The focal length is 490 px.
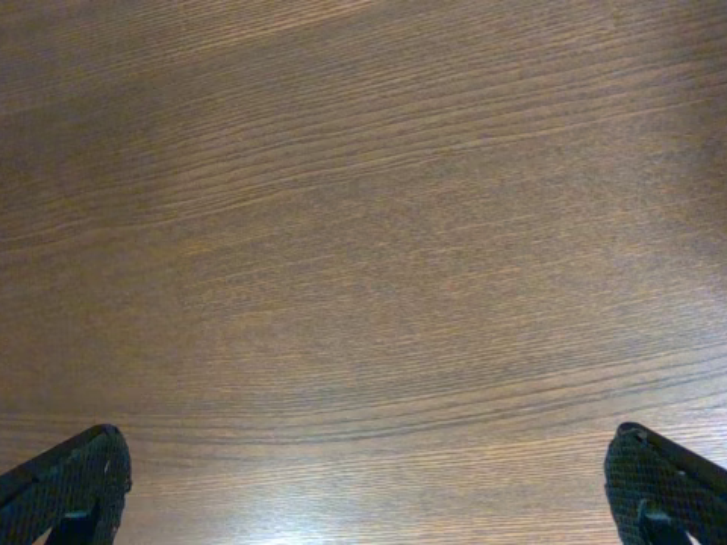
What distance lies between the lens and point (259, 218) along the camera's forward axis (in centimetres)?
32.7

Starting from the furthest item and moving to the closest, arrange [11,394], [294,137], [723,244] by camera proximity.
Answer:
[11,394] > [294,137] > [723,244]

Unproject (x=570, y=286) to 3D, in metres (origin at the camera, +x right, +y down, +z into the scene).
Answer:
(0.121, 0.008, 0.284)

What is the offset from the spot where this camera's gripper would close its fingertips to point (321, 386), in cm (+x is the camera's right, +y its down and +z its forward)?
(-2.8, 4.0, 22.4)

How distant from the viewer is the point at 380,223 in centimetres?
30.9

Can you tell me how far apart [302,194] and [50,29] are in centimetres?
23.4

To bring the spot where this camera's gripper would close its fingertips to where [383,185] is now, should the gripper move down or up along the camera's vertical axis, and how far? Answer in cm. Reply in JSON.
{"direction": "up", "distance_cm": 8.8}

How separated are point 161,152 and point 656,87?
0.315 metres

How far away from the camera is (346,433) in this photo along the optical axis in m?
0.315

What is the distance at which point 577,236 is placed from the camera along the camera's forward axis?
0.283 metres

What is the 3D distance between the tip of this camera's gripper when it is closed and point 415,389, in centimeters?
21.6

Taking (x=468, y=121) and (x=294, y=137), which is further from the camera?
(x=294, y=137)

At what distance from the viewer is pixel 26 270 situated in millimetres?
369

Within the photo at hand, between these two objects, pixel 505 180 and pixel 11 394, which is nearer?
pixel 505 180

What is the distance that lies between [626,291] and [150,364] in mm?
312

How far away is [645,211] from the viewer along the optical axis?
27.5cm

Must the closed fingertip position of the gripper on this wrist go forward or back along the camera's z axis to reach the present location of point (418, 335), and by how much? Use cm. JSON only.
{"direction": "forward", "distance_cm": 20.9}

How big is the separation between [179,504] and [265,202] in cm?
21.9

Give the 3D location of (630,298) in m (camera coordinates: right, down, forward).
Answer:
(0.153, 0.015, 0.277)

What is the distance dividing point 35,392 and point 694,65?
0.487m

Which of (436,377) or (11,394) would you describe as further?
(11,394)

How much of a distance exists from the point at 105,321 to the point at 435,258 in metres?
0.240

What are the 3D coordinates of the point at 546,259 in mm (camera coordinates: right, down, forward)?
(107, -8, 287)

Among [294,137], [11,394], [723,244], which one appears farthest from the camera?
[11,394]

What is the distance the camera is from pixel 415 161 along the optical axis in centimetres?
30.3

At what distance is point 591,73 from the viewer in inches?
11.03

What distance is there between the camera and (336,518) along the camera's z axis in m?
0.317
